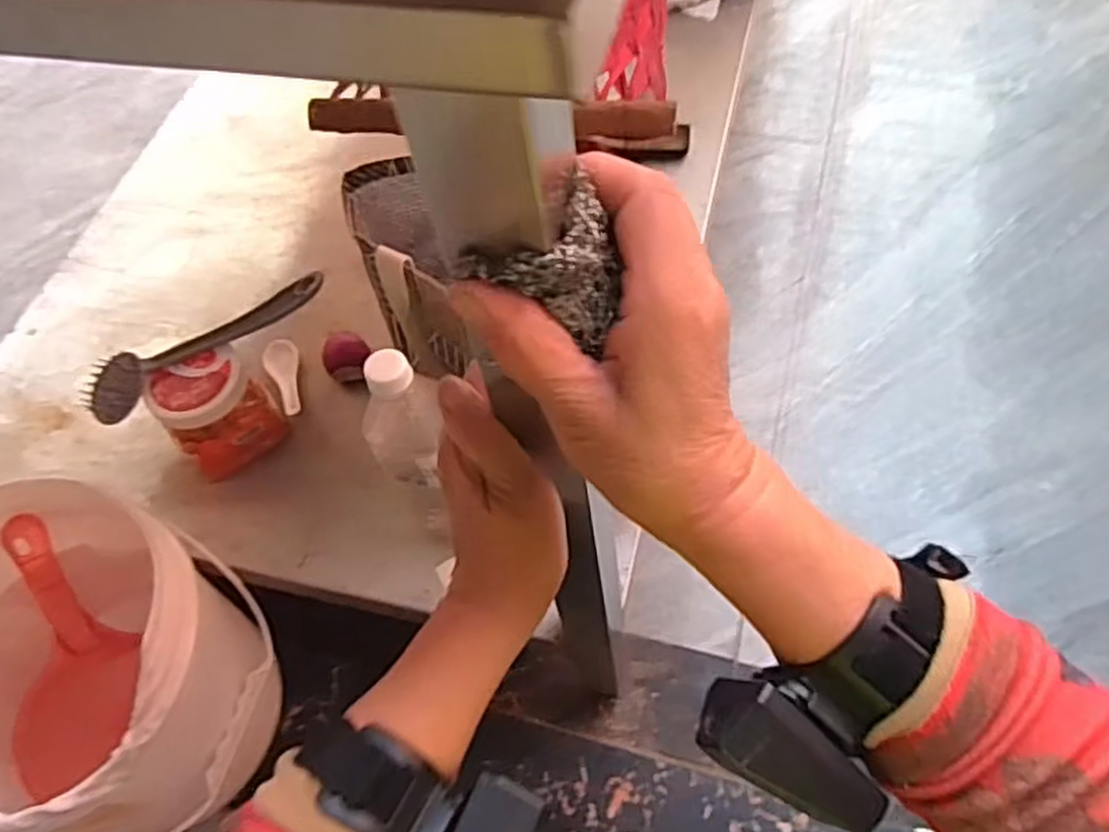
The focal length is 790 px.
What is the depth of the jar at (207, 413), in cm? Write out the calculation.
Edges: (172, 365), (252, 463)
Physical size across the line of sight ~ 11.9 cm
Size in the image = sqrt((252 - 172)**2 + (463 - 365)**2) = 127 px
Distance from the camera = focal length * physical size / size in the image = 790 * 11.9 / 127 = 74.0 cm
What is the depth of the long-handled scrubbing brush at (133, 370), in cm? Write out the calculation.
Edges: (92, 416), (320, 272)
Physical size across the line of sight ~ 25.3 cm
Size in the image = sqrt((320 - 92)**2 + (416 - 272)**2) = 270 px
Distance from the camera = focal length * physical size / size in the image = 790 * 25.3 / 270 = 74.0 cm
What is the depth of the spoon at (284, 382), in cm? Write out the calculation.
Edges: (283, 338), (286, 415)
Physical size across the line of sight ~ 7.9 cm
Size in the image = sqrt((286 - 283)**2 + (415 - 338)**2) = 77 px
Distance from the camera = focal length * physical size / size in the image = 790 * 7.9 / 77 = 81.1 cm
